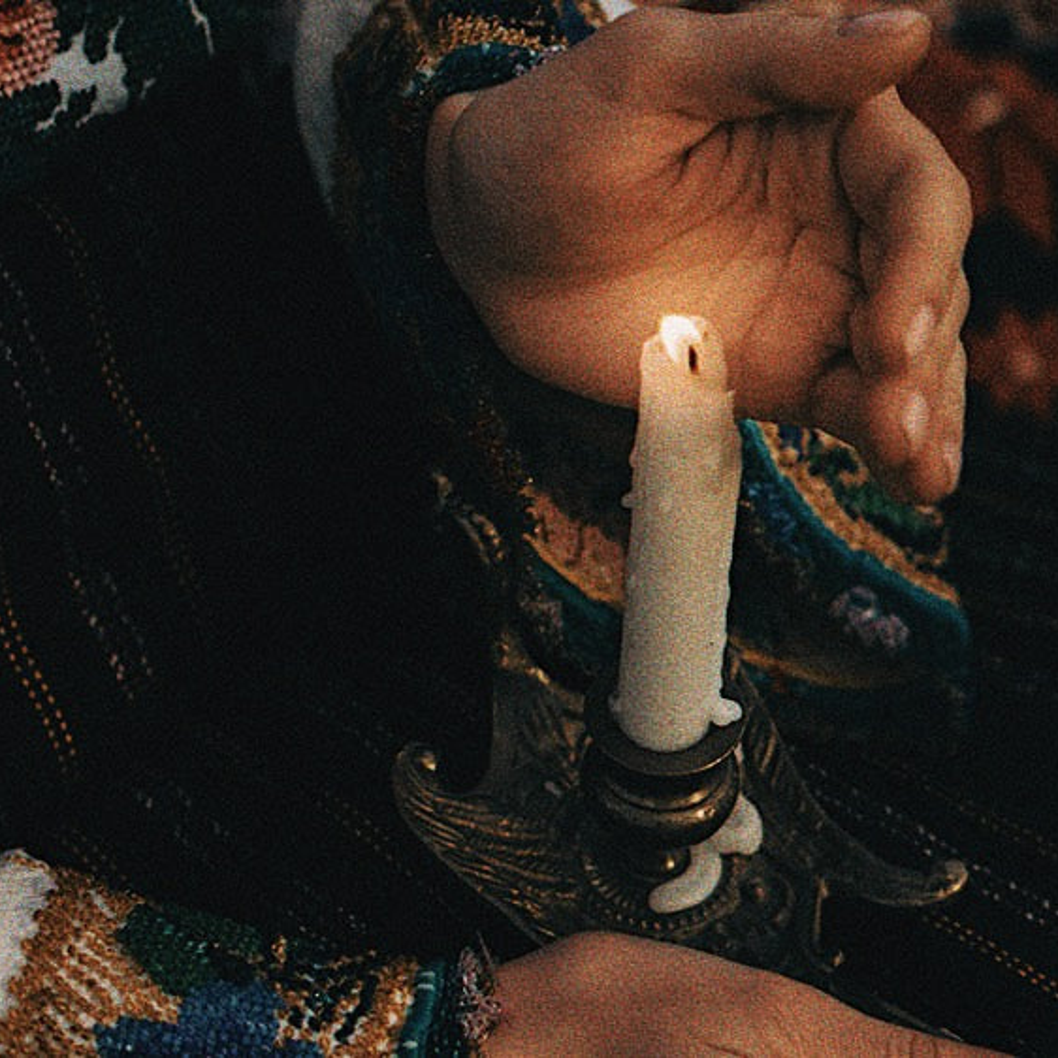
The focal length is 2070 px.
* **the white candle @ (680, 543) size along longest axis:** 8.6 cm
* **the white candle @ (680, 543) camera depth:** 40.7 cm
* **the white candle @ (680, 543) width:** 1.9 cm
